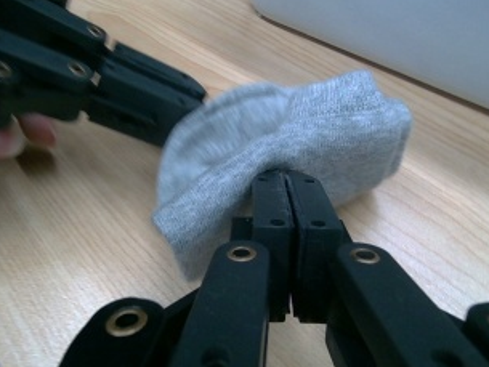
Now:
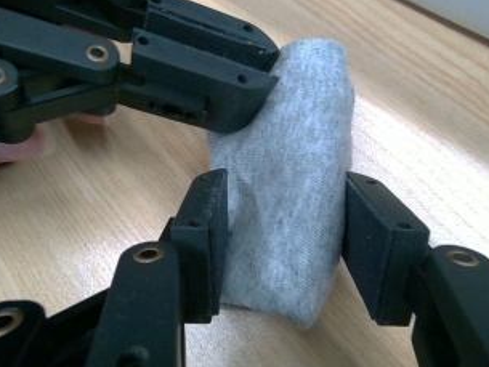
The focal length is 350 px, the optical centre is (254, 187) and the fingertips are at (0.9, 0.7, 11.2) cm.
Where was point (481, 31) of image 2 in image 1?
[483, 103]
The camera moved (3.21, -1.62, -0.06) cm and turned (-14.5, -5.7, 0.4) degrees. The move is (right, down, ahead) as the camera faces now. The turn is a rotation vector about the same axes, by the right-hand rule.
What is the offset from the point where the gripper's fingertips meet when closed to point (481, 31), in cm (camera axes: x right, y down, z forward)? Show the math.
In image 1: (483, 103)
Lens distortion: small
Corrected for the turn = (483, 103) rotated by (14.5, 5.7, -0.4) degrees = (564, -13)
Parallax in x = 564 − 481 = 83 px
Pixels from centre = 564 − 254 = 310 px
Depth = (focal length × move right − pixels from centre × move ahead) ÷ parallax = (350 × 3.21 − 310 × (-0.06)) ÷ 83 = (1123.5 − (-18.6)) ÷ 83 = 1142.1 ÷ 83 = 13.8 cm
Right of the camera = (x − centre x) × depth ÷ focal length = (481 − 254) × 13.8 ÷ 350 = 9.0 cm
Down from the camera = (y − centre y) × depth ÷ focal length = (31 − 187) × 13.8 ÷ 350 = -6.2 cm
From the fingertips = (right, down, depth) − fingertips = (9.0, -6.2, 13.8) − (0.9, 0.7, 11.2) = (8.1, -6.9, 2.6) cm
Would closing now pinch that exact spot? no
